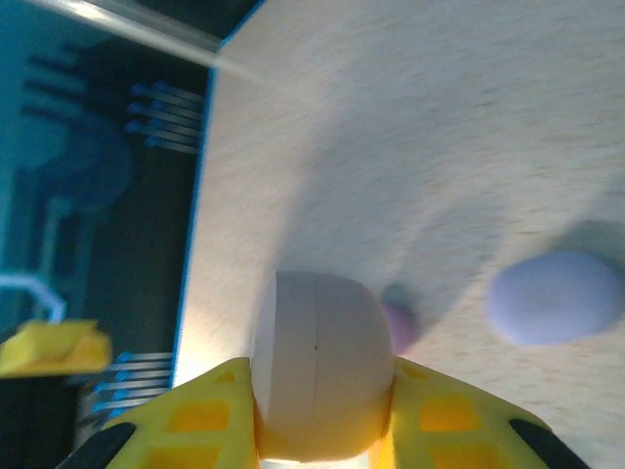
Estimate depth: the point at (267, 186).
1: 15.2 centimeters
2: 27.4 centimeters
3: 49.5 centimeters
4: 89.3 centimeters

3

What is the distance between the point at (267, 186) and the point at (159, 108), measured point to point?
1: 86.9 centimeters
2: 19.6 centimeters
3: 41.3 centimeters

3

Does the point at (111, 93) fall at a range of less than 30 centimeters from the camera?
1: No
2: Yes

1

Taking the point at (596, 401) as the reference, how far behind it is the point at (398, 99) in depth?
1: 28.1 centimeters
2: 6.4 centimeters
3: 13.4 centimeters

3

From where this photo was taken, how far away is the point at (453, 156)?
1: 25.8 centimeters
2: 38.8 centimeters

1

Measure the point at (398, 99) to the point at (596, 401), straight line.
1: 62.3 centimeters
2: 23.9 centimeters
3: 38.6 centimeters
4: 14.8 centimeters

2

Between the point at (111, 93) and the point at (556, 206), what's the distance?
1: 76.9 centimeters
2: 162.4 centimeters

1

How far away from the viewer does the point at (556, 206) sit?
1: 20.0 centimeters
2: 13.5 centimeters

1

